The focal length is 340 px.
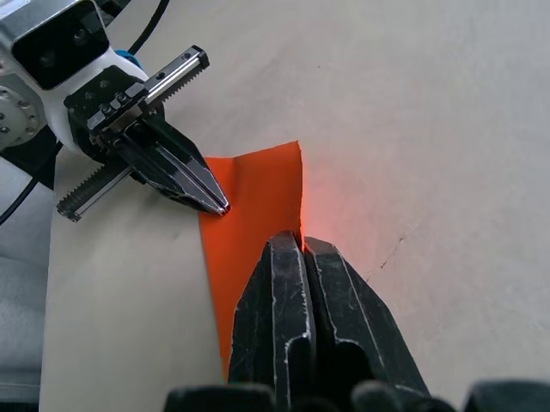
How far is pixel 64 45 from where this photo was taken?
6.37 inches

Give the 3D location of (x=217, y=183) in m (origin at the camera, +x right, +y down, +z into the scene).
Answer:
(-0.030, -0.011, 0.177)

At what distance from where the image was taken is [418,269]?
4.50 inches

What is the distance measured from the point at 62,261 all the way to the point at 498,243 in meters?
0.251

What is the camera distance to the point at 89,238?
0.743 feet

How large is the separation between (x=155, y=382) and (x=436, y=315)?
119 millimetres

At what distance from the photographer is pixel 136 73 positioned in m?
0.201

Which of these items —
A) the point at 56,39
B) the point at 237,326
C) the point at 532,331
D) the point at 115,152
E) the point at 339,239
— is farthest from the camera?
the point at 115,152

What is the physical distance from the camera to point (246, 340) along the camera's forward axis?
5.9 cm

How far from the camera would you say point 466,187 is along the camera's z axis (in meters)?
0.119

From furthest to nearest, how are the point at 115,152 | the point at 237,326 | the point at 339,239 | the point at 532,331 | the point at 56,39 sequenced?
the point at 115,152 > the point at 56,39 > the point at 339,239 > the point at 532,331 > the point at 237,326

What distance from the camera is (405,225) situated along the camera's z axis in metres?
0.124

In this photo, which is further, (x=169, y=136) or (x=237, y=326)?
(x=169, y=136)

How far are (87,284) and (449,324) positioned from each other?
19.7 cm

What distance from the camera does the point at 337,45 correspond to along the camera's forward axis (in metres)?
0.197

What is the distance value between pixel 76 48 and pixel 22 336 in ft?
0.607

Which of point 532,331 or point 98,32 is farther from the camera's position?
point 98,32

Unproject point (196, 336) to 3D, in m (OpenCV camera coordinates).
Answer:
(-0.035, 0.058, 0.146)

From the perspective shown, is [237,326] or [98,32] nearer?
[237,326]

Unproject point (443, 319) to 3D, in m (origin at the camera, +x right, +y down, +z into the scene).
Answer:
(0.052, 0.036, 0.104)

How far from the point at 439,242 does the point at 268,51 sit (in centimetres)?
17.8

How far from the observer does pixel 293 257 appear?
2.96 inches

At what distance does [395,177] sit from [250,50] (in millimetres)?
166
